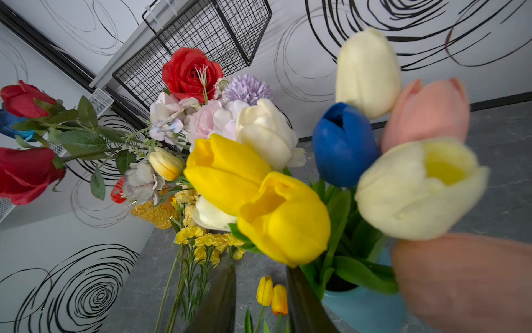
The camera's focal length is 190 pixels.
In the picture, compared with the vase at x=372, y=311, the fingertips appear higher.
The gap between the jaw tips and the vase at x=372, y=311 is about 14 centimeters.
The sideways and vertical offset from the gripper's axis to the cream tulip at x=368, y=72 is 5 centimeters right and 9 centimeters up.
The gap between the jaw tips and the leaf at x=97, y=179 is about 26 centimeters.
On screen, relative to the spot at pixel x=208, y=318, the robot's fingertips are higher.
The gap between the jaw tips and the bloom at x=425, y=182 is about 8 centimeters.
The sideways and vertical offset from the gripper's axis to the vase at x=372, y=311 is 10 centimeters right and 9 centimeters down.
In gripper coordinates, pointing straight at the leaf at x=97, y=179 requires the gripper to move down.
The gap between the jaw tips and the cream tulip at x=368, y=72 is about 11 centimeters.
